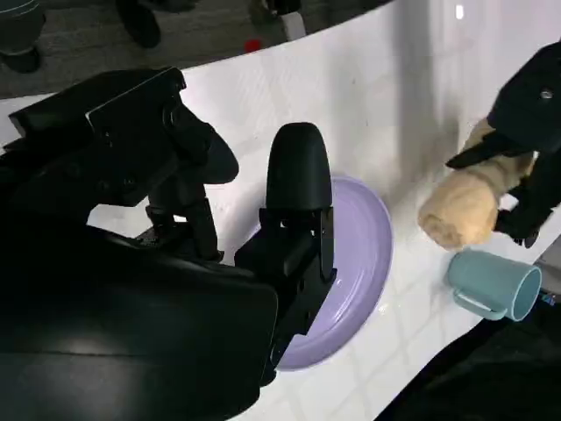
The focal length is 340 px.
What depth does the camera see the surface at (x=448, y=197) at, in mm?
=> Roughly 327 mm from the viewpoint.
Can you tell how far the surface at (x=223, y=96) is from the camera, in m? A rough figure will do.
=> It's 0.27 m away.
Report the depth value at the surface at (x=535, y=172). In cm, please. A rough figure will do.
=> The camera is 30 cm from the surface at (x=535, y=172).
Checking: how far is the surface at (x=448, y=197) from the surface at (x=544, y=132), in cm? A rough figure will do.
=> Just about 9 cm.
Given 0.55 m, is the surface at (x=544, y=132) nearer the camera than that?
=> yep
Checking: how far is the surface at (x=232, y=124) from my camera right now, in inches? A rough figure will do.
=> I'd estimate 11 in.
